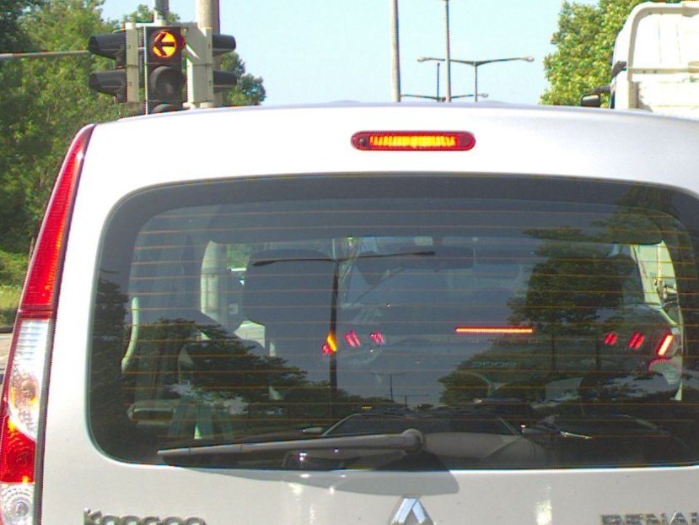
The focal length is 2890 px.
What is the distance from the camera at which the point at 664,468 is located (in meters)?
5.32

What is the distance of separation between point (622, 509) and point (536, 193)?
60 cm

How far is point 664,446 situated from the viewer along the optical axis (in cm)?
540

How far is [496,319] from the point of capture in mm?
5341

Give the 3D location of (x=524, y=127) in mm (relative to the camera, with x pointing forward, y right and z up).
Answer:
(5464, 330, 254)

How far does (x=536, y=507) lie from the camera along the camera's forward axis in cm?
531

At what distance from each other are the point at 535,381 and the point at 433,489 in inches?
10.7

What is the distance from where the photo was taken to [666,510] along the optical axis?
5.32 m

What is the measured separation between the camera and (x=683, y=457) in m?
5.37

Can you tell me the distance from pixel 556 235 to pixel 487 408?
1.60ft

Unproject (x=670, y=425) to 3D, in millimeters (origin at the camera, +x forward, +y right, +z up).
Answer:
(5426, 606, -306)

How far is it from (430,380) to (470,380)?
3.3 inches

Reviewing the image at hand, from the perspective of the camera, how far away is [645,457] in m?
5.41

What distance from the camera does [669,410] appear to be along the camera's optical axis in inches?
238

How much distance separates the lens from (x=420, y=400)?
6036 millimetres

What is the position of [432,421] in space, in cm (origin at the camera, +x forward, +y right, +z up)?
(537, 15, -29)
